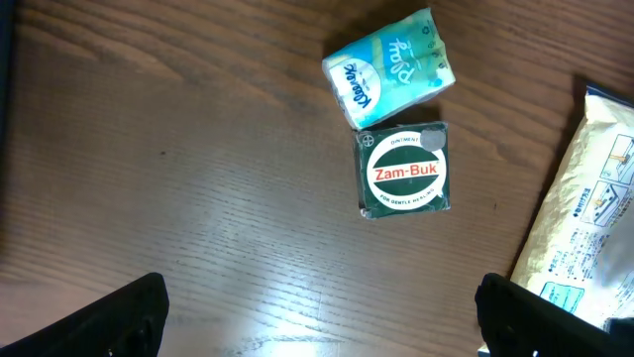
- Which side would I find the green Zam-Buk box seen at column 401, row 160 on relative to my fingers, left or right?
= right
- To point the jaws dead-on at the teal tissue pack, how much should they move horizontally and vertically in the gripper's frame, in millimetres?
= 44 to the right, 44 up
- how far is the teal tissue pack in front of gripper along the direction its pointing
(in millimetres) Digits only.
= 141
- Let me know the depth of the green Zam-Buk box. (in millimetres) Digits only.
= 223
